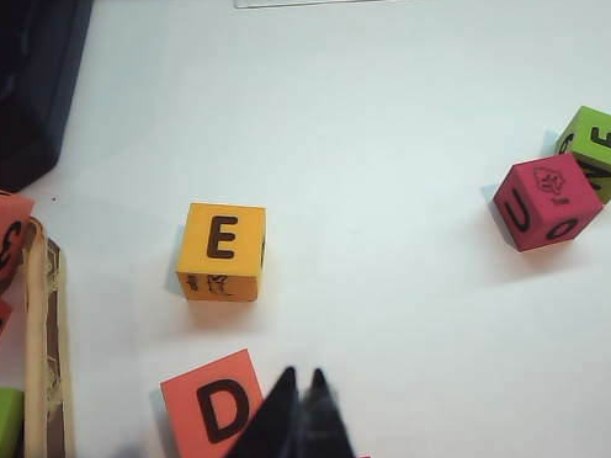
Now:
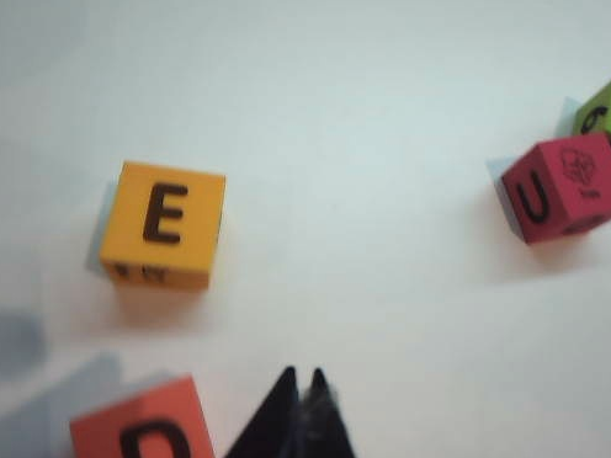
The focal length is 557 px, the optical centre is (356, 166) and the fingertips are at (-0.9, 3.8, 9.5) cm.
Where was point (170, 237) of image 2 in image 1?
[227, 253]
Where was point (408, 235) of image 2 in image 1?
[416, 250]
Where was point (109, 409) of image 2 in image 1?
[188, 373]
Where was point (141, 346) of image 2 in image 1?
[209, 343]
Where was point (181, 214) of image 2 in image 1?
[233, 236]
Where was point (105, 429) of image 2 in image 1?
[186, 386]
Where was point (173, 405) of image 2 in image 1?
[234, 369]
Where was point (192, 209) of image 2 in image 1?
[242, 233]
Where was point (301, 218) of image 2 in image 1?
[328, 241]
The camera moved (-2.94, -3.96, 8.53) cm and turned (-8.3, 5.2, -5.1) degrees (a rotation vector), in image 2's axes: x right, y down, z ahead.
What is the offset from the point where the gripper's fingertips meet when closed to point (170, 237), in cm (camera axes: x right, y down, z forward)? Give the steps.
In image 1: (227, 253)
Lens distortion: small
Without the rotation = (227, 253) rotated by (8.3, -5.2, 5.1) degrees = (170, 159)
Parallax in y = 159 − 237 = -78 px
Pixels from centre = 159 − 166 = -7 px
Depth = (focal length × move down − pixels from centre × move ahead) ÷ parallax = (557 × (-3.96) − (-7) × 8.53) ÷ (-78) = (-2205.72 − (-59.71)) ÷ (-78) = -2146.01 ÷ (-78) = 27.5 cm
Right of the camera = (x − centre x) × depth ÷ focal length = (170 − 356) × 27.5 ÷ 557 = -9.2 cm
Down from the camera = (y − centre y) × depth ÷ focal length = (237 − 166) × 27.5 ÷ 557 = 3.5 cm
Offset = (right, down, depth) − fingertips = (-9.2, 3.5, 27.5) − (-0.9, 3.8, 9.5) = (-8.3, -0.3, 18.0) cm
If I closed now, would that point be between the fingertips? no
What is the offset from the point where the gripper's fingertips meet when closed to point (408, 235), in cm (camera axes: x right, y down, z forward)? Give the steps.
In image 1: (416, 250)
Lens distortion: small
Without the rotation = (416, 250) rotated by (8.3, -5.2, 5.1) degrees = (361, 171)
Parallax in y = 171 − 235 = -64 px
Pixels from centre = 171 − 166 = 5 px
Depth = (focal length × move down − pixels from centre × move ahead) ÷ parallax = (557 × (-3.96) − 5 × 8.53) ÷ (-64) = (-2205.72 − 42.65) ÷ (-64) = -2248.37 ÷ (-64) = 35.1 cm
Right of the camera = (x − centre x) × depth ÷ focal length = (408 − 356) × 35.1 ÷ 557 = 3.3 cm
Down from the camera = (y − centre y) × depth ÷ focal length = (235 − 166) × 35.1 ÷ 557 = 4.3 cm
Offset = (right, down, depth) − fingertips = (3.3, 4.3, 35.1) − (-0.9, 3.8, 9.5) = (4.2, 0.5, 25.6) cm
If I closed now, would that point be between the fingertips? no
